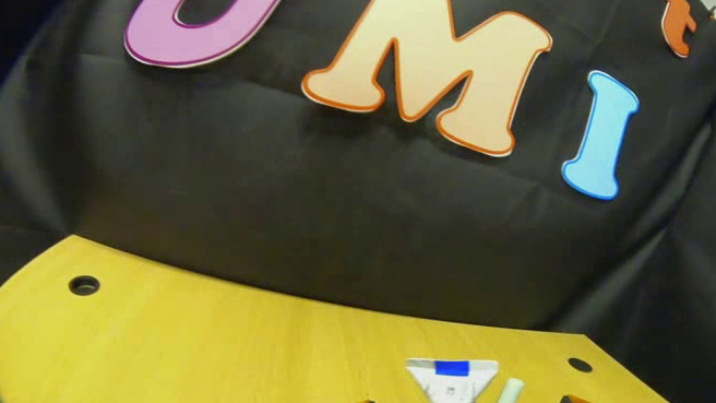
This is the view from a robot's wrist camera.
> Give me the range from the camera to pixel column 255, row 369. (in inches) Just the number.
13.3
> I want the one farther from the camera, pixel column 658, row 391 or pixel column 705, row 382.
pixel column 658, row 391
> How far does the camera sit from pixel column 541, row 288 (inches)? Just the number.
22.5
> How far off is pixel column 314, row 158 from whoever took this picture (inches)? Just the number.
19.2
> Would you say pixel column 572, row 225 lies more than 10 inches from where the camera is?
yes
